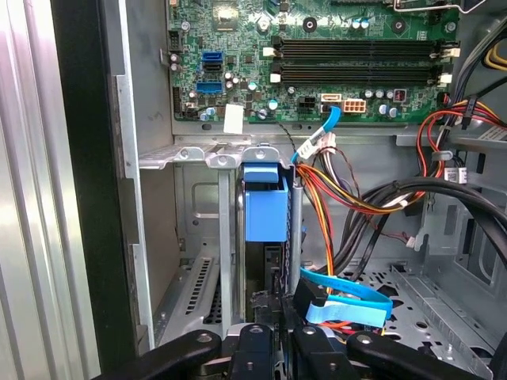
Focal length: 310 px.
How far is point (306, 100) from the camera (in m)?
0.28
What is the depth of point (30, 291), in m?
0.35
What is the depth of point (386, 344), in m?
0.10
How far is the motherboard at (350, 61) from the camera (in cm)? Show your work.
Real size ≈ 24.3 cm
Opposite edges: (168, 61), (451, 61)
Size in the image = 451 - 168 = 283 px
Depth = focal length × real size / size in the image = 310 × 24.3 / 283 = 26.6 cm
